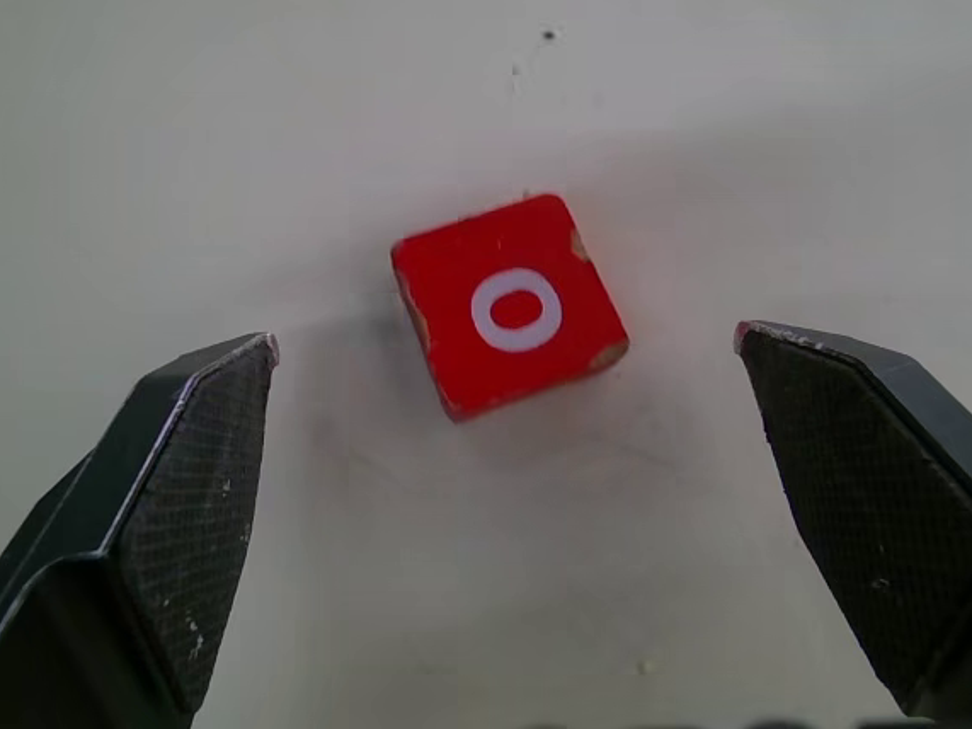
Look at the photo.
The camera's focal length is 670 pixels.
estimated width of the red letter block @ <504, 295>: 3.0 cm.
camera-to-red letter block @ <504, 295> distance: 10.7 cm.
